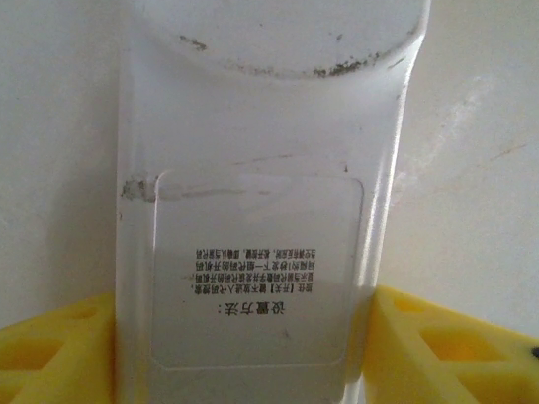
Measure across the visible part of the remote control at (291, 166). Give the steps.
Actual span ~ 5.2 cm
Edges: (118, 163), (394, 169)
Apparent span = sqrt((394 - 118)**2 + (169 - 163)**2) = 276 px
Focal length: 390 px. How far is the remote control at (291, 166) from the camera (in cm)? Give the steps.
Depth = focal length * actual span / apparent span = 390 * 5.2 / 276 = 7.3 cm
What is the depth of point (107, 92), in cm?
8.1
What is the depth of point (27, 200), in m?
0.08
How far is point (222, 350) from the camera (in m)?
0.07
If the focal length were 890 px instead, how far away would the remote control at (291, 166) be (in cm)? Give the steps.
Depth = focal length * actual span / apparent span = 890 * 5.2 / 276 = 16.8 cm
